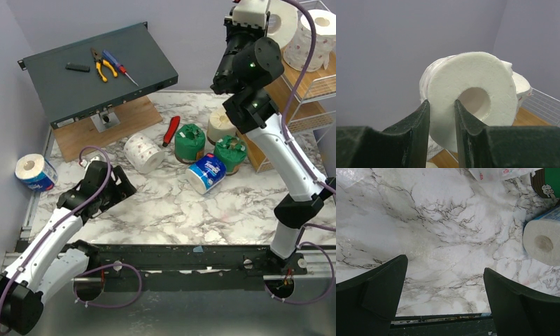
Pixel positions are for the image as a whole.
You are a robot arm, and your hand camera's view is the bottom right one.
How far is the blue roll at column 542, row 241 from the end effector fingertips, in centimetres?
25.3 centimetres
